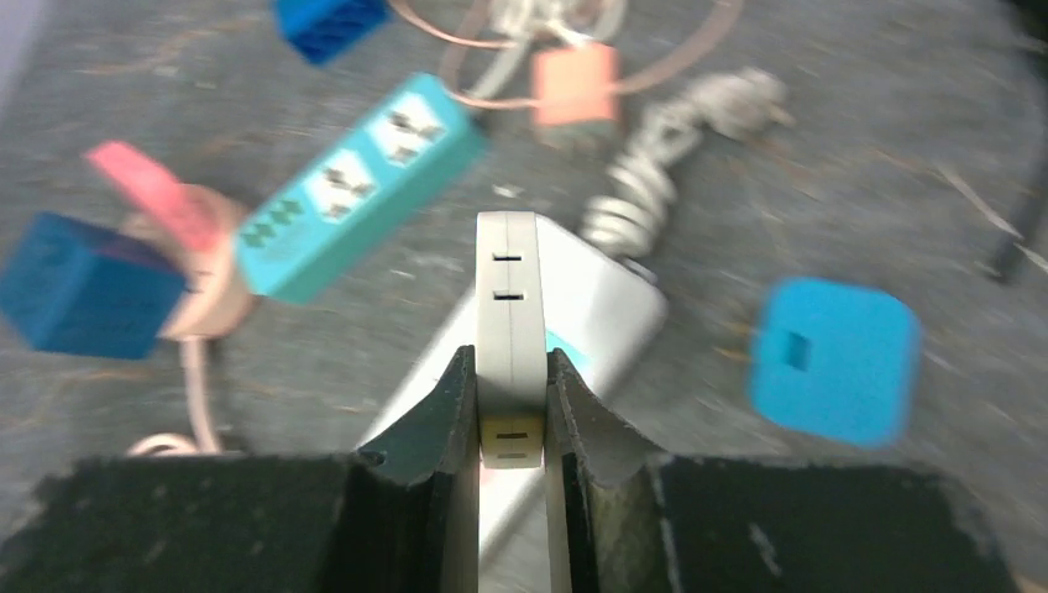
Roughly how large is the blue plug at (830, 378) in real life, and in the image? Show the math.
Physical size ≈ 6.5 cm
Edges: (818, 435), (851, 285)
Apparent size = √((851 - 818)² + (435 - 285)²) = 154 px
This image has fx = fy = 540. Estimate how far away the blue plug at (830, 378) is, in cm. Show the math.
Depth = focal length · physical size / apparent size = 540 · 6.5 / 154 = 22.8 cm
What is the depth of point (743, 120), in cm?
25.5
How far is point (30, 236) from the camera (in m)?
0.286
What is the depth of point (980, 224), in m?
0.232
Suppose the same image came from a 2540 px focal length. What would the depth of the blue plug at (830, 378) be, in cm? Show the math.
Depth = focal length · physical size / apparent size = 2540 · 6.5 / 154 = 107.2 cm
